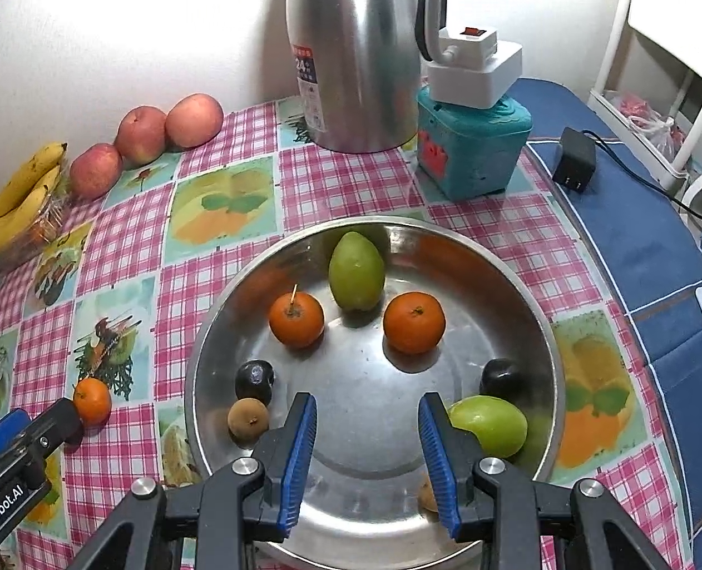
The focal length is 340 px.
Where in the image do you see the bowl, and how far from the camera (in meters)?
(222, 317), 0.219 meters

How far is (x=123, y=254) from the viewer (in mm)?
298

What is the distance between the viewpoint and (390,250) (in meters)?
0.249

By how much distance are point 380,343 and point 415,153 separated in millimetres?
208

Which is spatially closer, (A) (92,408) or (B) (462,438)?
(B) (462,438)

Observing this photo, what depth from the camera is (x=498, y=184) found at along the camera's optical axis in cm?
28.1

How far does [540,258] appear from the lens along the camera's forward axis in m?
0.253

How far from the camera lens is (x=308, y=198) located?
0.997 feet

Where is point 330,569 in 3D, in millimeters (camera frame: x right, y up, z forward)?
(-13, -147, 132)

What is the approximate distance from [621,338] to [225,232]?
35.4cm

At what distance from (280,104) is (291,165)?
145mm

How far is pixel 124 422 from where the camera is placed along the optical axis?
0.214 m

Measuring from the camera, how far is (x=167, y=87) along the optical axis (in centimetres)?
35.6

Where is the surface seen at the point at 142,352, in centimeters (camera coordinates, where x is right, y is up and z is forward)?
(-17.5, -5.2, 24.4)

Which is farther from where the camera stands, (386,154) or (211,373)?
(386,154)

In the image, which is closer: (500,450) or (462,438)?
(462,438)

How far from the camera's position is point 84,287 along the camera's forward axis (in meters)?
0.286

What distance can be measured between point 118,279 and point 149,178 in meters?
0.152
